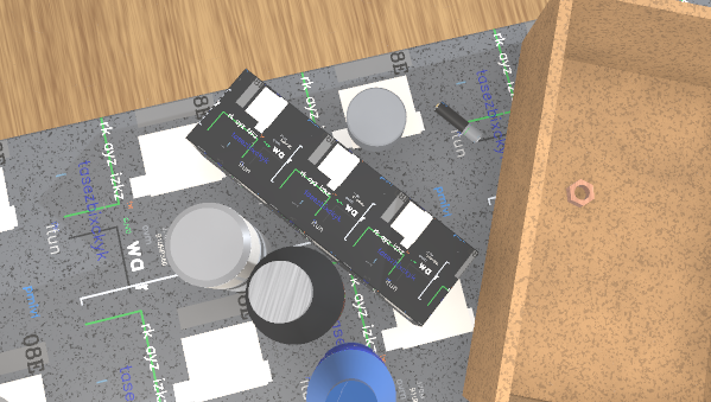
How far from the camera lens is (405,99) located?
595 mm

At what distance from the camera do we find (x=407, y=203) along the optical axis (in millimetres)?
512

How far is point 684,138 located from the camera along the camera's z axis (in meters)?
0.59

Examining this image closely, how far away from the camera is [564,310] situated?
567mm

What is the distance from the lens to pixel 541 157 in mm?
466

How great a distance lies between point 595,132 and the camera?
589 millimetres

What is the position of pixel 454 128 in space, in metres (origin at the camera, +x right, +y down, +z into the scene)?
(0.083, -0.061, 0.592)

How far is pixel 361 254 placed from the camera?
50.7 cm

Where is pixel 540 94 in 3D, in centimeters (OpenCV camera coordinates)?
(12.8, -7.4, 48.6)

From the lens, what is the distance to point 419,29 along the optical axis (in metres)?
1.52

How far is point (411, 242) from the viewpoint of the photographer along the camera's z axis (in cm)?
50.8

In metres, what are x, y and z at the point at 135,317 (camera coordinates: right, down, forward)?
(-0.173, 0.092, 0.567)
